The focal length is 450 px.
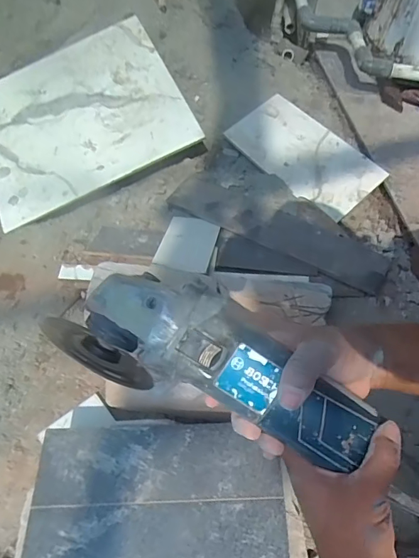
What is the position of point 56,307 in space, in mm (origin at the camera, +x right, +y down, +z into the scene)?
(-241, 47, 727)

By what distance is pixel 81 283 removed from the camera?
748 millimetres

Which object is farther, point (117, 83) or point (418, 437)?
point (117, 83)

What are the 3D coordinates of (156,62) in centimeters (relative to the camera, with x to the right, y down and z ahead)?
(-10.9, -45.3, 99.0)

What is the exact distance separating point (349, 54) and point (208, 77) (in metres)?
0.34

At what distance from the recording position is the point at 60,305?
2.391 ft

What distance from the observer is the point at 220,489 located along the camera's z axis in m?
0.47

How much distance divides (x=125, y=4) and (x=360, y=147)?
651 millimetres

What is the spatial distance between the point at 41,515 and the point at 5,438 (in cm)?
17.4

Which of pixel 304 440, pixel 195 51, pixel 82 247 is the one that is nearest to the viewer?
pixel 304 440

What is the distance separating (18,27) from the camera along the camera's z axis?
108.9cm

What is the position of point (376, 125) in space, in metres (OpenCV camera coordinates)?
(0.364, -0.330, 0.975)

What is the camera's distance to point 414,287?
27.65 inches

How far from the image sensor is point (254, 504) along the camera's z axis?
0.46 m

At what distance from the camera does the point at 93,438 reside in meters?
0.52

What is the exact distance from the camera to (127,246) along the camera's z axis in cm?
80.0

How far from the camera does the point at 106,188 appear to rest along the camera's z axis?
860 mm

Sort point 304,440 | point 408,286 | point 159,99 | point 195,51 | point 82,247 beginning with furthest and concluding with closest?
point 195,51
point 159,99
point 82,247
point 408,286
point 304,440

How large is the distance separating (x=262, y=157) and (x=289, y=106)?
166 millimetres

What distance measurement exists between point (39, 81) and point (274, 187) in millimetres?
596

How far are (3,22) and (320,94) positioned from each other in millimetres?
732

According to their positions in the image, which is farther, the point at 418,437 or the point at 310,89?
the point at 310,89
